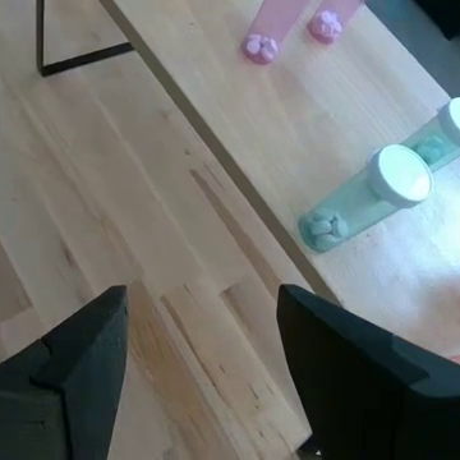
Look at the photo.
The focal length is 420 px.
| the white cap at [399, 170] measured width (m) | 0.026 |
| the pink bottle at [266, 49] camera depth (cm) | 26.2 |
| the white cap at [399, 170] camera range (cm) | 16.2 |
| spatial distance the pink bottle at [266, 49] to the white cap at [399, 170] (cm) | 13.9 |
